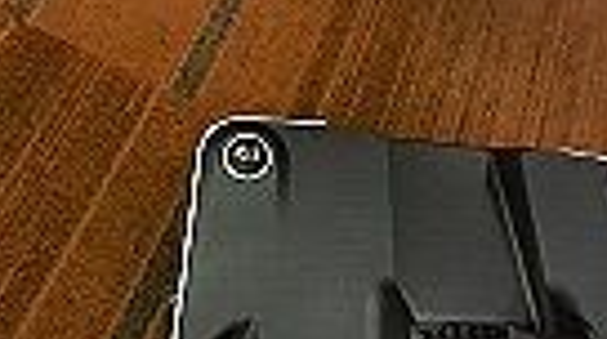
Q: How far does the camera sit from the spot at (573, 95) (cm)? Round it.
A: ~92 cm.
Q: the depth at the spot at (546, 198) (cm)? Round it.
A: ~52 cm.
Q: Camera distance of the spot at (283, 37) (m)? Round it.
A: ~0.82 m.
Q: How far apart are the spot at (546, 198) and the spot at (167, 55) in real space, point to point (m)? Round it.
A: ~0.67 m.
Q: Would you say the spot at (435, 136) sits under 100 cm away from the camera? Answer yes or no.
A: Yes.
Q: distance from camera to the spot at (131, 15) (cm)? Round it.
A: ~77 cm.
